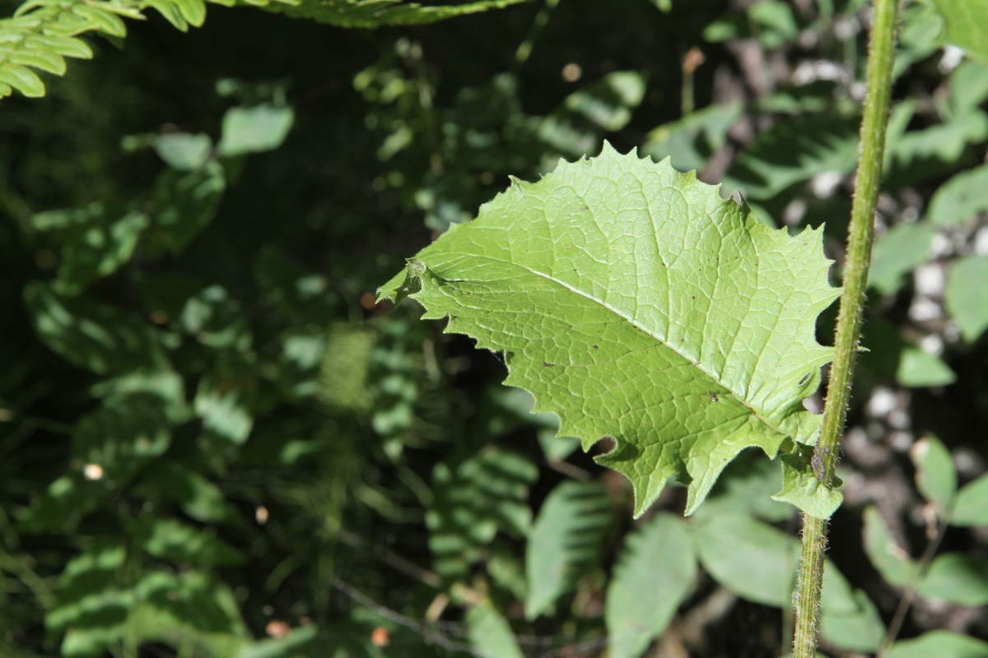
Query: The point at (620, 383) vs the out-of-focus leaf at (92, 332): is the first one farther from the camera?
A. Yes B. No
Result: B.
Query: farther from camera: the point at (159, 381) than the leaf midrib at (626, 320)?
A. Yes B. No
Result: A.
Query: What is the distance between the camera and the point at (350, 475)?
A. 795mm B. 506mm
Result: B.
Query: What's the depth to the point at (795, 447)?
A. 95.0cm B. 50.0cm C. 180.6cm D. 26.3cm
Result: D.
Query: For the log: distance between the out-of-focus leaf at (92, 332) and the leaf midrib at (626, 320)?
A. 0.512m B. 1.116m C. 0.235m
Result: C.
